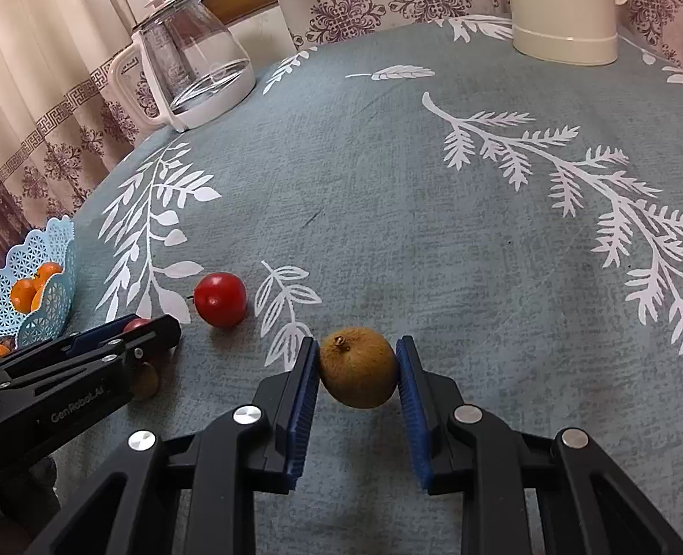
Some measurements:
Can you see whether the surface at [395, 330] or the surface at [72, 110] is farther from the camera?
Answer:
the surface at [72, 110]
Which is nearer to us in this shot, the surface at [373, 177] or the surface at [389, 263]?
Answer:
the surface at [389, 263]
Where along the depth axis is the surface at [385, 154], counting from the camera?
Answer:
0.234 m
What's the z-distance of the surface at [126, 390] from the camera?
Answer:
0.119 m
distance from camera to the surface at [587, 3]?
Answer:
0.196 m
Give the 3D distance separating the surface at [373, 177] and the surface at [72, 110].
Answer:
0.826 m
